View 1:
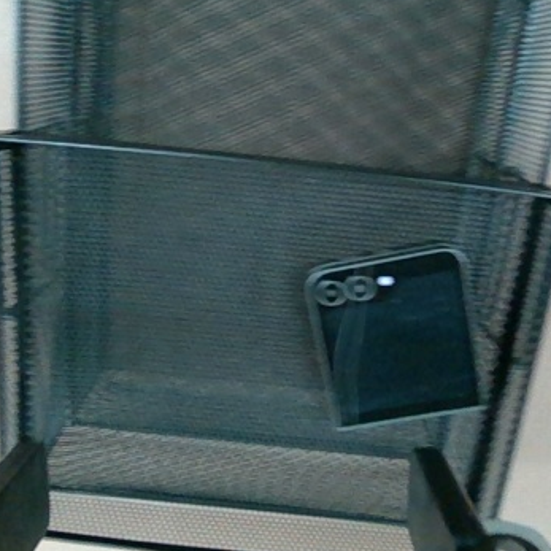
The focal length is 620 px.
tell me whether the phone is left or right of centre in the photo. right
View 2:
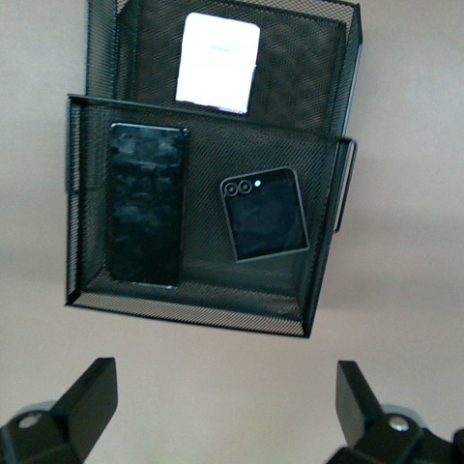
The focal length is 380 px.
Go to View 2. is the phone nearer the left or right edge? left
